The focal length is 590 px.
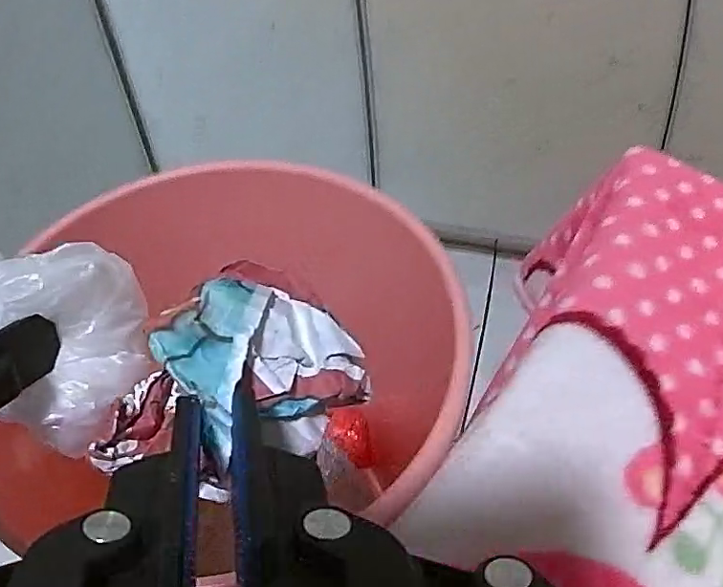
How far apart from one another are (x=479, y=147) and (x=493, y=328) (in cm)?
24.2

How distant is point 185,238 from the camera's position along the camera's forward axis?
0.317 meters

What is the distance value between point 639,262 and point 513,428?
10.1cm

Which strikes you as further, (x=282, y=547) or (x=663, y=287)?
(x=663, y=287)

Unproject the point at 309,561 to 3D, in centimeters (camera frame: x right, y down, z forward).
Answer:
(-0.6, 3.8, 7.7)

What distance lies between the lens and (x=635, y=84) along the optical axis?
2.049 feet

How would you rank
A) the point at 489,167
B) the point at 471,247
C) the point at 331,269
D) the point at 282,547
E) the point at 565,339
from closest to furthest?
the point at 282,547
the point at 565,339
the point at 331,269
the point at 489,167
the point at 471,247

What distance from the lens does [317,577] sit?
0.246ft

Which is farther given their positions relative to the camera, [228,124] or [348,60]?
[228,124]

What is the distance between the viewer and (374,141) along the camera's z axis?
2.595 feet

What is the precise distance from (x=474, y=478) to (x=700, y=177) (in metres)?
0.201

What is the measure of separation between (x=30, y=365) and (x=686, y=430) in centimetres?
22.2

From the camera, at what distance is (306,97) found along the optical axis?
30.08 inches

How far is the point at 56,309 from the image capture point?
0.485ft

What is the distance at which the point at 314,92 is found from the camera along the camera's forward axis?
0.755 metres

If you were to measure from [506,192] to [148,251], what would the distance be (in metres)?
0.593

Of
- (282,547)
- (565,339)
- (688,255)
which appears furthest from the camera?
(688,255)

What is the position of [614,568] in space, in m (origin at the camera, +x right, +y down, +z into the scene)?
(0.087, 0.088, 0.165)

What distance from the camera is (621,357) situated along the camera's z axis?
213 millimetres

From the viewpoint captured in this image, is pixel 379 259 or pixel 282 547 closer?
pixel 282 547

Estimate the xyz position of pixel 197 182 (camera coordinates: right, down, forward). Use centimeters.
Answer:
(-8.6, -5.9, 30.0)

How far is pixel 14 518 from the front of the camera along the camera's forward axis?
18.4cm

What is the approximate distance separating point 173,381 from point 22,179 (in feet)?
2.177
